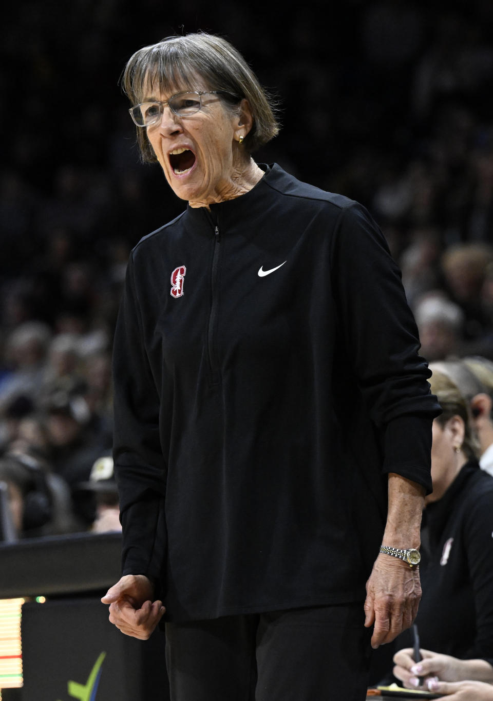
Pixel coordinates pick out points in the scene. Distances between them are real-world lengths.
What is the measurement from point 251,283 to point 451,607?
6.67ft

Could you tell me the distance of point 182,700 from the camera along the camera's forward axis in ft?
12.0

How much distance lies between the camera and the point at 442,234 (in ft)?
49.4

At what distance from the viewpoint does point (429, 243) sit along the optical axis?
557 inches

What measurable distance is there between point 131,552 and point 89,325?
1479 cm

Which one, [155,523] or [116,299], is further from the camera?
[116,299]

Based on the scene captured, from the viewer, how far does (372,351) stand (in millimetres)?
3576

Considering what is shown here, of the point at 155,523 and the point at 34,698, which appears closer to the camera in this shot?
the point at 155,523

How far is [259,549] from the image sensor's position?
139 inches

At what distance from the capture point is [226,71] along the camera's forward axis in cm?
385

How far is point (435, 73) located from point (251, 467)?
1417cm

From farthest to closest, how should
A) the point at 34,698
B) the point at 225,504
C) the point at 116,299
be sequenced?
the point at 116,299
the point at 34,698
the point at 225,504

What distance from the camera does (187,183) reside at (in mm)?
3885

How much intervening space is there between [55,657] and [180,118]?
1.74 meters

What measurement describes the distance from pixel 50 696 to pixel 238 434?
5.42ft

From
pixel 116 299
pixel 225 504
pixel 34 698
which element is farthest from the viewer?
pixel 116 299

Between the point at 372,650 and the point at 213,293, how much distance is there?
720mm

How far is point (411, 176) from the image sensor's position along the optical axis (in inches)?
643

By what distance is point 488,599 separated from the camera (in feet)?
16.8

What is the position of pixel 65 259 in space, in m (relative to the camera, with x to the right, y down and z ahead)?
(-1.74, -0.87, 20.02)

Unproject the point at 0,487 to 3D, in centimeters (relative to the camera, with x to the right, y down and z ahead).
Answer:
(-89, 49, 748)

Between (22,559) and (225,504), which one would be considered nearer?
(225,504)

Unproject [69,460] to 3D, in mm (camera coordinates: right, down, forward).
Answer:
(-1128, 701, 13266)
